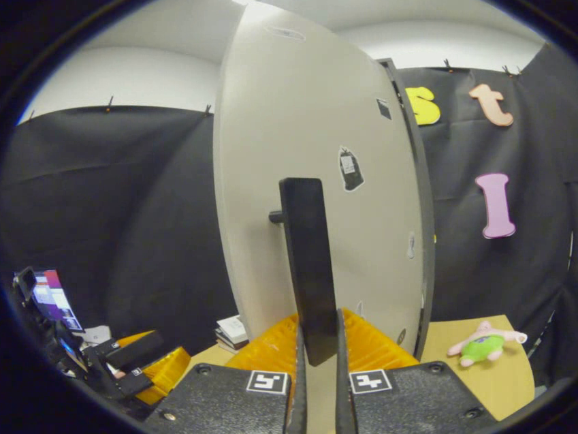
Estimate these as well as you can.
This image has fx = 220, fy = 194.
Prompt: Please tell me the depth of the point at 380,69 as seen from the camera. Give it in inches.
Response: Approximately 12.7 inches

Prompt: Distance between the door seen at 303,148 and the point at 440,119 please
Give it in inches.
Response: Approximately 36.3 inches

Prompt: Which of the door seen at 303,148 and the point at 374,113 is at the greater distance from the camera?
Response: The point at 374,113

Prompt: Between the point at 149,158 and the point at 250,375, which is at greater depth?
Response: The point at 149,158

